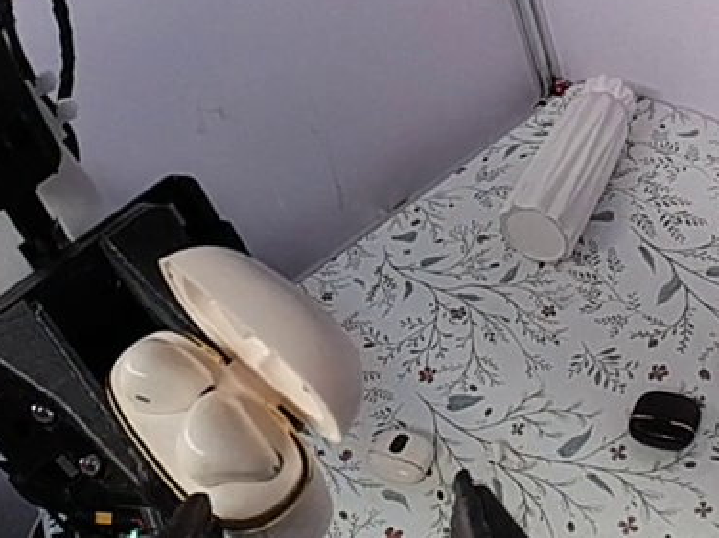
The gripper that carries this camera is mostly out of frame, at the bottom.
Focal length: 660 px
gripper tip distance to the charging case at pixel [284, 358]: 27 millimeters
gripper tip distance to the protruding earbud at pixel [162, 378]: 39 millimeters
